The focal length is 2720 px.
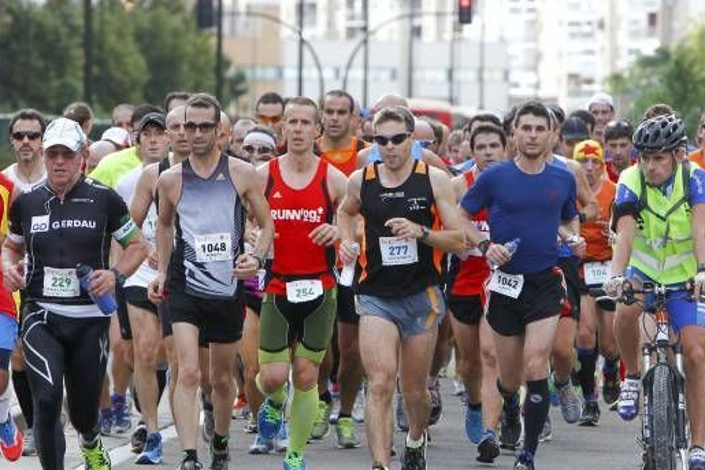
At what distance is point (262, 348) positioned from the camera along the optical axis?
13068mm

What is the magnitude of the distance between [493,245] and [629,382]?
35.1 inches

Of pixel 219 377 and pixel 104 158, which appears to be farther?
pixel 104 158

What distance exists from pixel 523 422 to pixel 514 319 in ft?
1.68

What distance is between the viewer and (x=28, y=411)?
14.0 meters

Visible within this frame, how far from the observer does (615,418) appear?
16.6m

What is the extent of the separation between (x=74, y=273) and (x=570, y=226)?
2.83 meters

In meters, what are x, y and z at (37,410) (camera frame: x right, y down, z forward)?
(-1.33, 0.74, 11.51)

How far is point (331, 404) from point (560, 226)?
3316mm

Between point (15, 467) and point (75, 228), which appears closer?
point (75, 228)

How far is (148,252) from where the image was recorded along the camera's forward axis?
11.8 meters

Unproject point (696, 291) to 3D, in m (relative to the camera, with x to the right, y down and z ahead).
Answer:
(1.50, 0.25, 11.87)

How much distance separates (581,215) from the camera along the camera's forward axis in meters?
14.2

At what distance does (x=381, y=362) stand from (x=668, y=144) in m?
1.60

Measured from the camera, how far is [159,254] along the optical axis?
12.4m

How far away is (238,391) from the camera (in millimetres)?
16709

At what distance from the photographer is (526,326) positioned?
42.7ft

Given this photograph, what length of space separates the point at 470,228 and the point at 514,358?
89cm

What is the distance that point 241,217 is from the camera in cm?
1239

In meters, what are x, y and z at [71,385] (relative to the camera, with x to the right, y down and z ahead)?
(-1.20, 0.65, 11.67)
